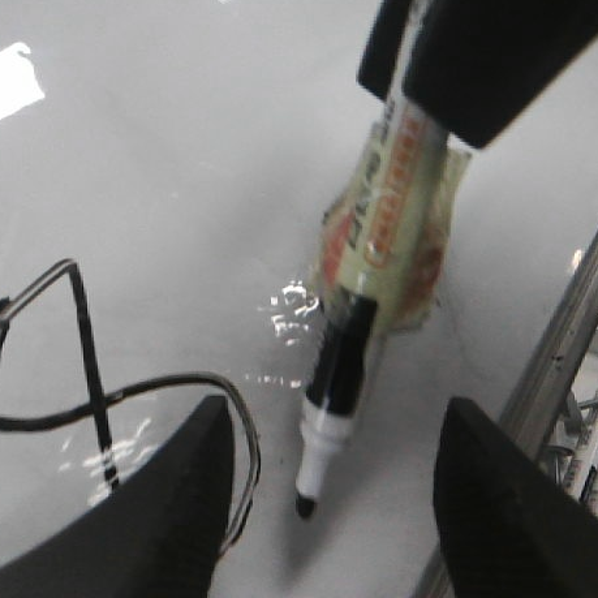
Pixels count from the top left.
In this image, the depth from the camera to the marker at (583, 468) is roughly 0.407 meters.
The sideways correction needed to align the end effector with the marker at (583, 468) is 0.159 meters to the right.
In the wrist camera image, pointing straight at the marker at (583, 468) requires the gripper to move down.
